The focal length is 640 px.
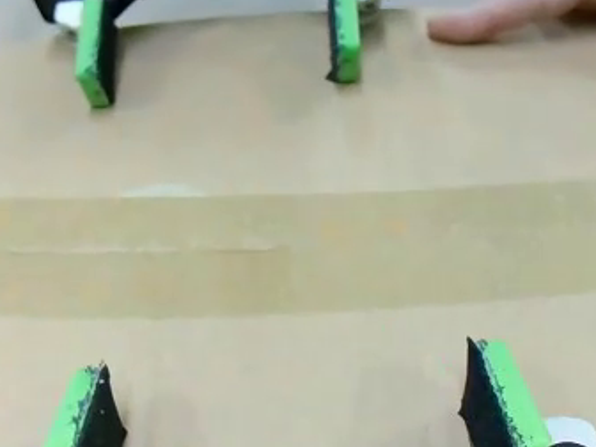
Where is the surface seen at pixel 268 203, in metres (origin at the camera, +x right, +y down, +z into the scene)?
(-0.008, -0.006, 0.184)

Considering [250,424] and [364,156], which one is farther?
[364,156]

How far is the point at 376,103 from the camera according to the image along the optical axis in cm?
21.7

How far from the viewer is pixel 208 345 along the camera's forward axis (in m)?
0.15

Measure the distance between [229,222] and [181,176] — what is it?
2.4 centimetres

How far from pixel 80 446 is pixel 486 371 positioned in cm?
7.7

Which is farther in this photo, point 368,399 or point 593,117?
point 593,117

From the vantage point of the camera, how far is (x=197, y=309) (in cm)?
16.2

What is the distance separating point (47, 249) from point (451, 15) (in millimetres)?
172

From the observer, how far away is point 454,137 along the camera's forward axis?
20.6 centimetres

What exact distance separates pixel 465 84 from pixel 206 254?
0.385 feet

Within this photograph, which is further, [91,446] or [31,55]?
[31,55]

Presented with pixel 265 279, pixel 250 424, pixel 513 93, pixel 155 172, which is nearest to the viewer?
pixel 250 424

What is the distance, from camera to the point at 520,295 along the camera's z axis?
0.16m

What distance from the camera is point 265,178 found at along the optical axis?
0.19m

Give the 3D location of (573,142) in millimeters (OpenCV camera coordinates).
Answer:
(95, -27, 207)

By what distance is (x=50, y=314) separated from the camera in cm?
16.0

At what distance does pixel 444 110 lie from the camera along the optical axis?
0.22m

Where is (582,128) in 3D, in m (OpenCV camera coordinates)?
(0.100, -0.033, 0.212)

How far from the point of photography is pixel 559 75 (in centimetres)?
23.0

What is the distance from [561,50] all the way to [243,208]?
0.492ft

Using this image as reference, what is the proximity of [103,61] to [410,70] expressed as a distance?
4.39 inches

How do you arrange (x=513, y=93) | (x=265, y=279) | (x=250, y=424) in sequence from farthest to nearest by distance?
(x=513, y=93)
(x=265, y=279)
(x=250, y=424)
